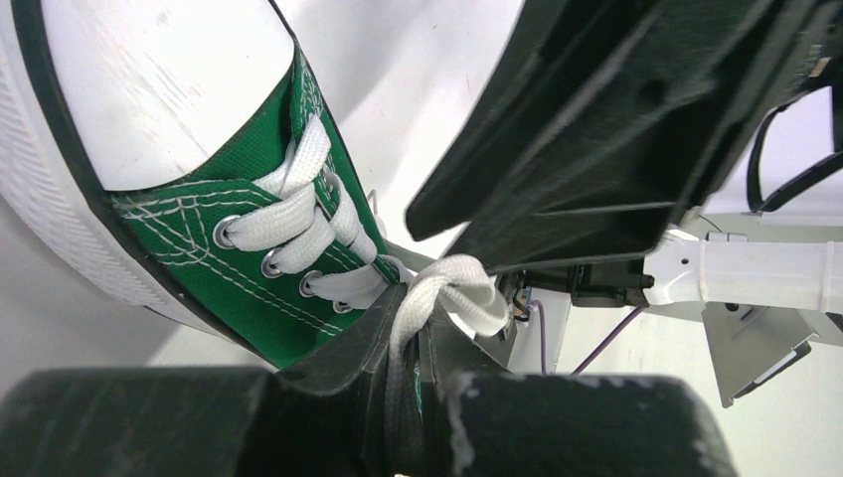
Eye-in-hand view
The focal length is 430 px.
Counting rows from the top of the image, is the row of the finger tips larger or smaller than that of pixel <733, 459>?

smaller

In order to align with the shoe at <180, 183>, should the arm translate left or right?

left

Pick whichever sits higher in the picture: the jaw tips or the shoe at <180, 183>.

the shoe at <180, 183>

